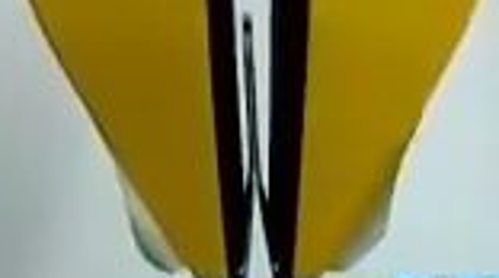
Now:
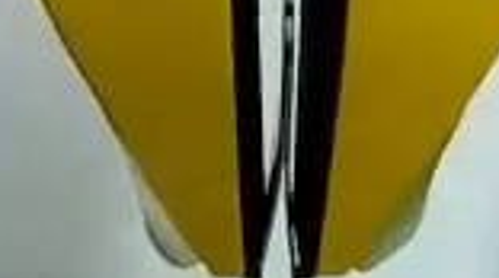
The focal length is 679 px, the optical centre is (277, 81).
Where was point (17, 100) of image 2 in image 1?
out of view
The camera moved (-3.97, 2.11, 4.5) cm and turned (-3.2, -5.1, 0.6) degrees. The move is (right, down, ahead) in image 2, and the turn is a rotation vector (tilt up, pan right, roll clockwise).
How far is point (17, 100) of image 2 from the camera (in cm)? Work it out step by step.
Same point in image 1: out of view, so can't triangulate
Depth by eye ~ 22.2 cm
